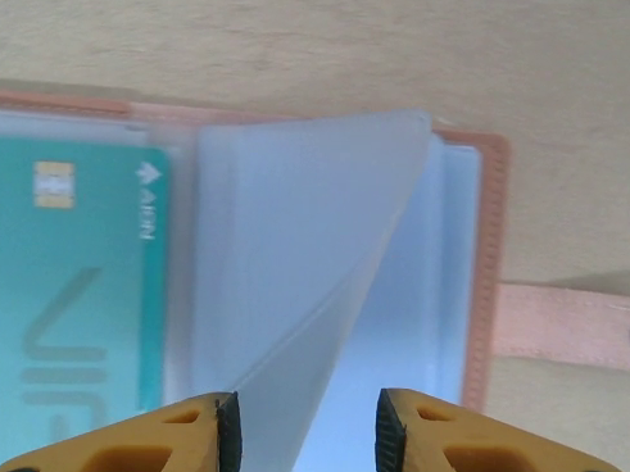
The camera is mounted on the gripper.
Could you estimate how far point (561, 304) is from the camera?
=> About 15.2 cm.
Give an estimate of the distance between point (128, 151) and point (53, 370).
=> Roughly 5.6 cm in a straight line.
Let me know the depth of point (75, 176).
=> Point (75, 176) sits about 11.9 cm away.
